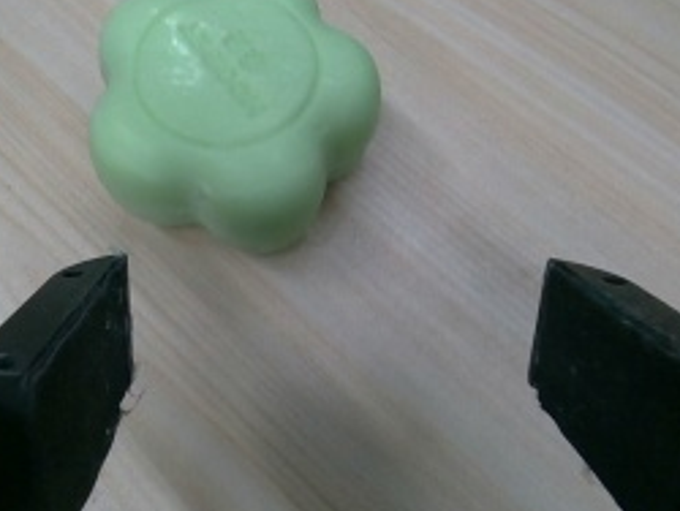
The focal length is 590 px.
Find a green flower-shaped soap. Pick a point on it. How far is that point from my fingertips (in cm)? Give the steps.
Where the fingertips would meet: pixel (320, 281), depth ≈ 11.2 cm
Green flower-shaped soap: pixel (238, 115), depth ≈ 11.9 cm
Ahead = object depth − fingertip depth = 11.9 − 11.2 = 0.7 cm
Right of the fingertips ≈ -1.6 cm
Down from the fingertips ≈ -3.3 cm
Distance = √(ahead² + right² + down²) = √(0.7² + (-1.6)² + (-3.3)²) = 3.7 cm
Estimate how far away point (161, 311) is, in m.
0.143
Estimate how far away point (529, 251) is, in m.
0.149
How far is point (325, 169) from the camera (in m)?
0.125
